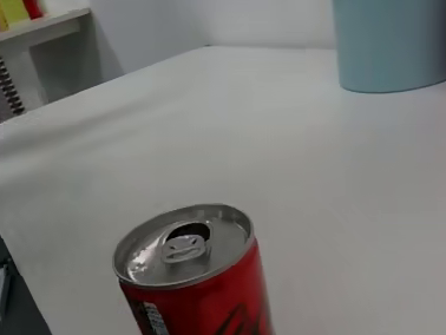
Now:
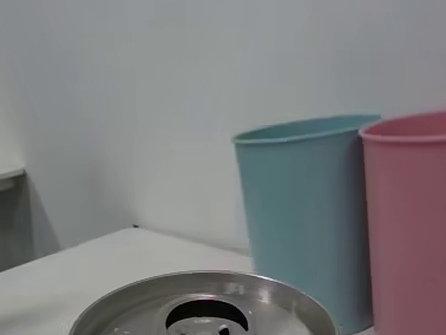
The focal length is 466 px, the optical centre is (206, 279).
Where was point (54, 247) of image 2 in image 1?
hidden
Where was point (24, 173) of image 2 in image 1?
[89, 13]
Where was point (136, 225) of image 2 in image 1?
[208, 44]
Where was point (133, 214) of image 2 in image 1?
[206, 33]
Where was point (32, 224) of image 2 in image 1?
[100, 71]
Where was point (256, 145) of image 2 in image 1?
out of view
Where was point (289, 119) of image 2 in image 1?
out of view
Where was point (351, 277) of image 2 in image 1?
[435, 20]
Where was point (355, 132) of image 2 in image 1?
out of view
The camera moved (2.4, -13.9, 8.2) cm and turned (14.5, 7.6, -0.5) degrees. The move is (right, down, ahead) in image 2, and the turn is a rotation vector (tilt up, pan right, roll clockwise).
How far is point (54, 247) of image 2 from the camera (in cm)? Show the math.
In image 1: hidden, so can't triangulate
Depth by eye ≈ 166.9 cm
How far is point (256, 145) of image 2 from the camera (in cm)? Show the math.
In image 1: out of view, so can't triangulate
Depth by eye ≈ 45.3 cm
